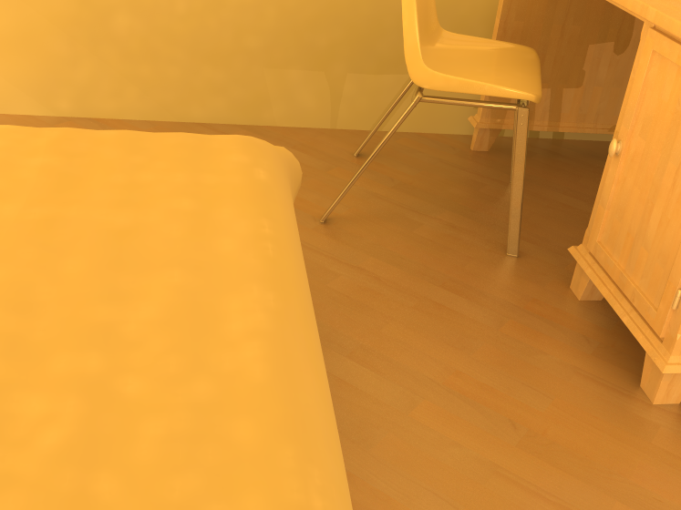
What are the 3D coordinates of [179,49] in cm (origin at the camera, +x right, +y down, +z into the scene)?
(-52, -66, 262)

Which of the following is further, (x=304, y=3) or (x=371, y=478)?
(x=304, y=3)

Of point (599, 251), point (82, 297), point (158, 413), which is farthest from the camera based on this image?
point (599, 251)

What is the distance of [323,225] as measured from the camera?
86.7 inches

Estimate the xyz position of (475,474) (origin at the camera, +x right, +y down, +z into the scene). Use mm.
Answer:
(241, 392, 1438)

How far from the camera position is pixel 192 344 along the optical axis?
0.99 metres

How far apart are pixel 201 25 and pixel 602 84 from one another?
1.35m

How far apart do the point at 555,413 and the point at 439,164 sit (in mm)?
1219

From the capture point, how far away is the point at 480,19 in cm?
271

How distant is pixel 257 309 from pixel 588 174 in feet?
6.34

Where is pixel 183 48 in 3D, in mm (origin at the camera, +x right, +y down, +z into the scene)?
(-505, -667, 2620)

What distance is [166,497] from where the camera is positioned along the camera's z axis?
780mm

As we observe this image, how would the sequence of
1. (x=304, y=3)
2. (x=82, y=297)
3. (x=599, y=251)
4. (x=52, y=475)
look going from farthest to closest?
(x=304, y=3) > (x=599, y=251) > (x=82, y=297) > (x=52, y=475)

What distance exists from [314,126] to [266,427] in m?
2.05

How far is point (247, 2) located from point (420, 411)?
5.12ft

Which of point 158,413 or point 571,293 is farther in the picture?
point 571,293

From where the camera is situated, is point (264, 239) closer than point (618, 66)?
Yes

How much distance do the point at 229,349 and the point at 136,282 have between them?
19 centimetres

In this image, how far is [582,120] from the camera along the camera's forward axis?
2772 millimetres

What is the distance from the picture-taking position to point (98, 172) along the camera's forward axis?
1.38 m

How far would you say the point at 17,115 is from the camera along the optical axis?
104 inches

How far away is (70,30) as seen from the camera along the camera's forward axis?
100 inches

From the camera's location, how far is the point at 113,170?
139cm
